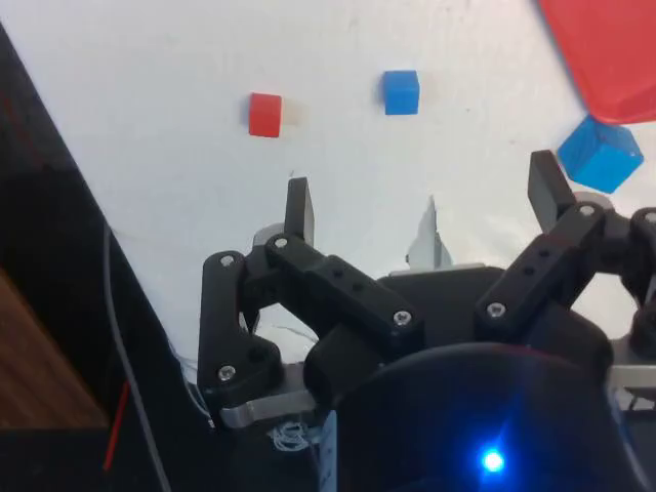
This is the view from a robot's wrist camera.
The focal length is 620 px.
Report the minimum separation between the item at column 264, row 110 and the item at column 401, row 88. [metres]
0.096 m
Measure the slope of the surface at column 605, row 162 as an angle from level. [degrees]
3°
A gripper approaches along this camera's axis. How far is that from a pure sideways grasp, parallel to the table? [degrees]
42°
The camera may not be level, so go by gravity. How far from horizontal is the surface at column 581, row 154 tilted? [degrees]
88°
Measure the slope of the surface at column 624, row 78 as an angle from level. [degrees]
3°
